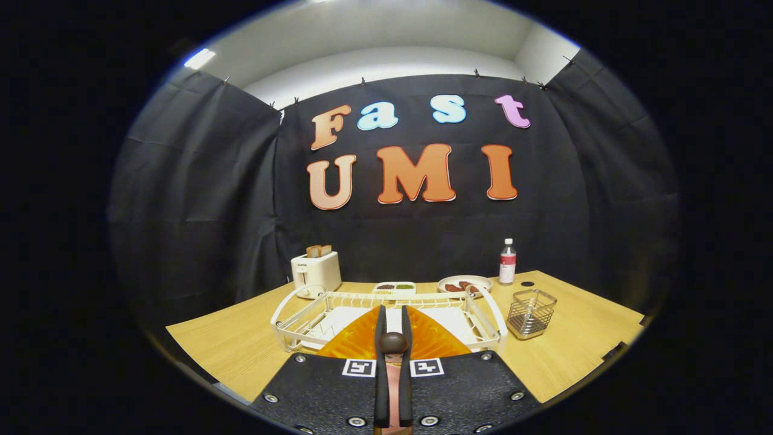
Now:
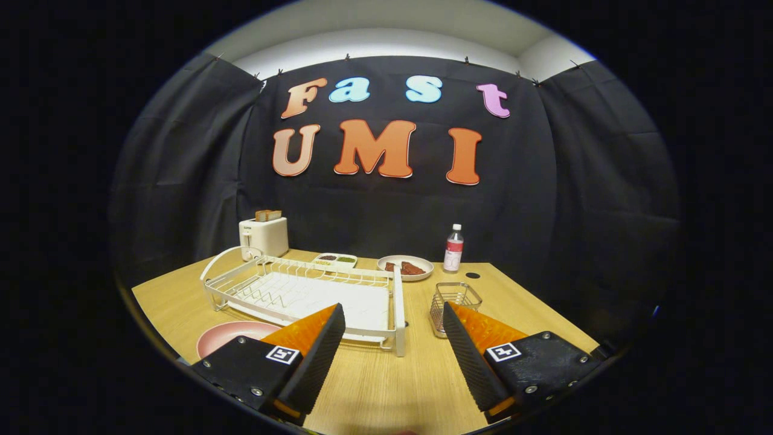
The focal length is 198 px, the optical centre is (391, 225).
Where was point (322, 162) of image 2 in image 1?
[363, 193]
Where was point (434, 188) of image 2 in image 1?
[477, 207]
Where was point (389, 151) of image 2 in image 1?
[430, 176]
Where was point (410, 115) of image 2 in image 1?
[442, 137]
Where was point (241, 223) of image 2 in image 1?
[294, 260]
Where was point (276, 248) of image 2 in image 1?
[332, 283]
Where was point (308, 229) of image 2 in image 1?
[358, 261]
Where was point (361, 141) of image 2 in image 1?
[401, 169]
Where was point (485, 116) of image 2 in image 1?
[509, 129]
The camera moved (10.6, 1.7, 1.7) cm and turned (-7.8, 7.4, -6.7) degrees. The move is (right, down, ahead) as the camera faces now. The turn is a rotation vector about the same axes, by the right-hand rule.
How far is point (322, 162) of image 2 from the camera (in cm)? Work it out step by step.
Match in image 1: (363, 193)
Lens distortion: too large to triangulate
Depth by eye ≈ 82.3 cm
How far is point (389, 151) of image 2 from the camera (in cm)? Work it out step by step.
Match in image 1: (430, 176)
Lens distortion: too large to triangulate
Depth by eye ≈ 79.7 cm
